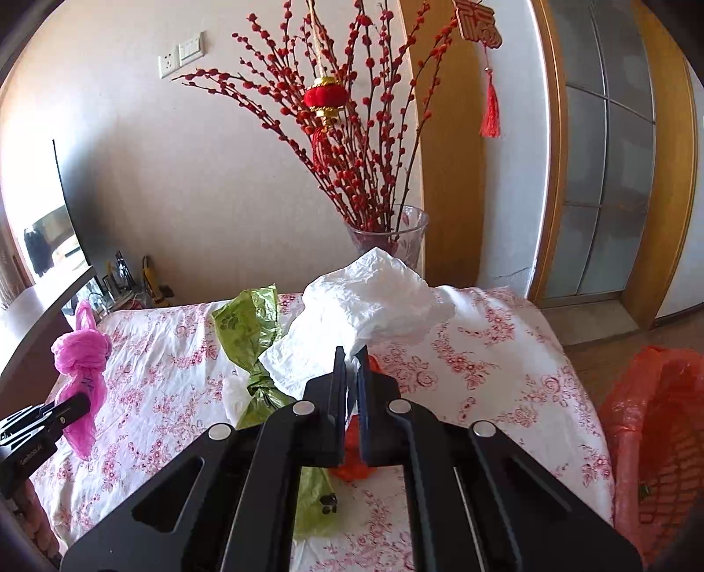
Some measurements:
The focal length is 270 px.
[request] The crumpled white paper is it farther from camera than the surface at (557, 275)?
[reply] nope
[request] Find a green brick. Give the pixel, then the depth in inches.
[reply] not in frame
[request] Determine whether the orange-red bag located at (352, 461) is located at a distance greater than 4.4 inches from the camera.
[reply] yep
